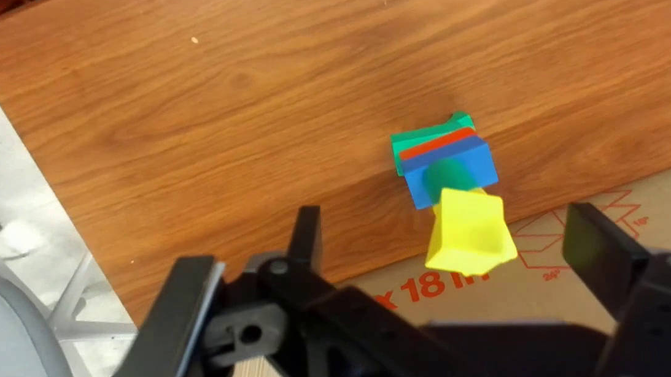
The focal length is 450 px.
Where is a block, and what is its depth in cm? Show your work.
Pixel: (471, 244)
Edges: (468, 275), (481, 191)
Span in pixels = sqrt((481 - 468)**2 + (275 - 191)**2) = 85 px
Real span ~ 4.4 cm
Distance = focal length * real span / span in pixels = 450 * 4.4 / 85 = 23.3 cm
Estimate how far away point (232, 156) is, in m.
0.423
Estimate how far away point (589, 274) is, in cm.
14.5
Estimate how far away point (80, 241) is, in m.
1.236
